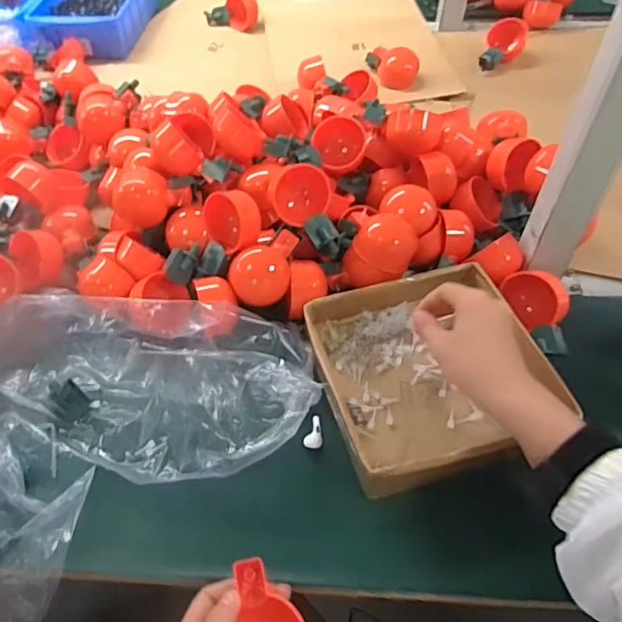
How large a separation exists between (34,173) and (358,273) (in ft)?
1.330

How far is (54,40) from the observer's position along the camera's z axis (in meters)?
0.939

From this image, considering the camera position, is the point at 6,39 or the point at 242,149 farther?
the point at 6,39

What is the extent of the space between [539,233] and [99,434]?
47.2 centimetres

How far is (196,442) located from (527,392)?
274 millimetres

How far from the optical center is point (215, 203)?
56.2 centimetres

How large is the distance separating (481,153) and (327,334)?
0.296 meters

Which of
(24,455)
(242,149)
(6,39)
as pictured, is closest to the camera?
(24,455)

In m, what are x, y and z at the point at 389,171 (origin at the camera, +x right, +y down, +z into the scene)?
(0.091, -0.171, 0.679)

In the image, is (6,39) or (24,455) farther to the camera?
(6,39)

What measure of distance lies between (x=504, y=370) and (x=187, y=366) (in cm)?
29.4

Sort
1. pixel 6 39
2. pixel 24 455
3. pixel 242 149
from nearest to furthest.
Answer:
pixel 24 455 → pixel 242 149 → pixel 6 39

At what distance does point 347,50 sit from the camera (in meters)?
0.961

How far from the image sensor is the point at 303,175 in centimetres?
58.0

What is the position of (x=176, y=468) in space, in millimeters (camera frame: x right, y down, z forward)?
(-121, 139, 479)

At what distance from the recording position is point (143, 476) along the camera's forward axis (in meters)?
0.470

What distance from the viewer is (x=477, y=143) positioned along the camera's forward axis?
0.693 m

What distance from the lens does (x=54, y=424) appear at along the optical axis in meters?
0.507

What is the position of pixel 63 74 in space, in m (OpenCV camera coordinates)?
(-0.352, -0.333, 0.740)

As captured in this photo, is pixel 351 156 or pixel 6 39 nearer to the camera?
pixel 351 156

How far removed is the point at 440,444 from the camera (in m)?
0.496

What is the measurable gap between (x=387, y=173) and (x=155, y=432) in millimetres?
407

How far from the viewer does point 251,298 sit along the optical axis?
1.830ft
